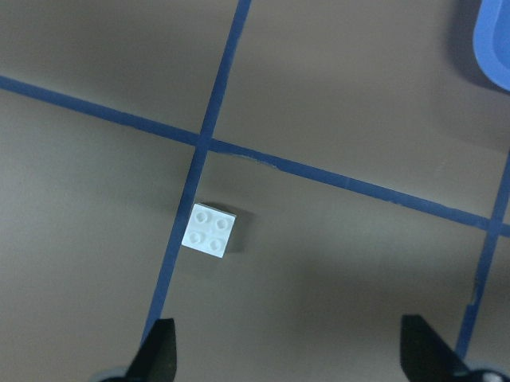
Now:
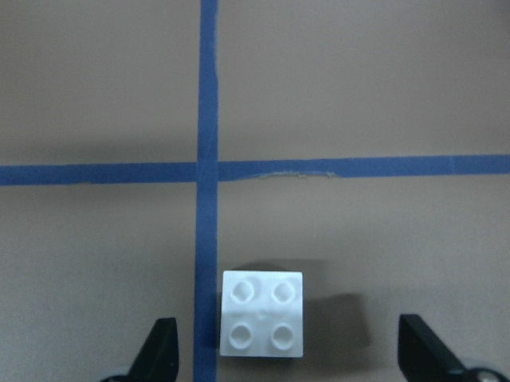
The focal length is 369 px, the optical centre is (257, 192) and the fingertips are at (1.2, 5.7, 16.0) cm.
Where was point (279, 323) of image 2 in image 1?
[215, 238]
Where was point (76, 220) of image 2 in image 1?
[122, 147]
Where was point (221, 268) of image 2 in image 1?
[195, 200]
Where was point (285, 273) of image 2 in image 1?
[226, 214]
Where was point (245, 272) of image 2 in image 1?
[205, 207]
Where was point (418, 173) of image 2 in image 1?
[325, 182]
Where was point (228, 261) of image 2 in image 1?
[201, 197]
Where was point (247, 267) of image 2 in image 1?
[210, 204]
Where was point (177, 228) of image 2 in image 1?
[178, 169]
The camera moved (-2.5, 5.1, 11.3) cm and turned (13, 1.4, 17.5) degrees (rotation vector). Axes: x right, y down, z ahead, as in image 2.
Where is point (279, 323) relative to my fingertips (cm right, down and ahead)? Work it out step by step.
Same point in image 1: (215, 238)
Lens distortion: small
With the camera's turn undone = (215, 238) rotated by (-13, -1.4, -17.5) degrees = (233, 339)
Disparity in x = 233 - 279 = -46 px
Pixels from centre = 233 - 257 = -24 px
Depth = (focal length * move right - pixels from centre * move ahead) / disparity = (369 * (-2.5) - (-24) * 11.3) / (-46) = (-922.5 - (-271.2)) / (-46) = -651.3 / (-46) = 14.2 cm
Right of the camera = (x - centre x) * depth / focal length = (279 - 257) * 14.2 / 369 = 0.8 cm
Down from the camera = (y - centre y) * depth / focal length = (323 - 192) * 14.2 / 369 = 5.0 cm
From the fingertips = (right, down, depth) - fingertips = (0.8, 5.0, 14.2) - (1.2, 5.7, 16.0) = (-0.4, -0.7, -1.8) cm
Between the fingers? yes
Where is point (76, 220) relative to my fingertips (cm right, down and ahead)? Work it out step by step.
Same point in image 1: (122, 147)
Lens distortion: small
With the camera's turn undone = (122, 147) rotated by (-13, -1.4, -17.5) degrees = (116, 275)
Disparity in y = 275 - 220 = 55 px
Pixels from centre = 275 - 192 = 83 px
Depth = (focal length * move down - pixels from centre * move ahead) / disparity = (369 * 5.1 - 83 * 11.3) / 55 = (1881.9 - 937.9) / 55 = 944 / 55 = 17.2 cm
Right of the camera = (x - centre x) * depth / focal length = (76 - 257) * 17.2 / 369 = -8.4 cm
Down from the camera = (y - centre y) * depth / focal length = (220 - 192) * 17.2 / 369 = 1.3 cm
From the fingertips = (right, down, depth) - fingertips = (-8.4, 1.3, 17.2) - (1.2, 5.7, 16.0) = (-9.6, -4.4, 1.2) cm
Between the fingers? no
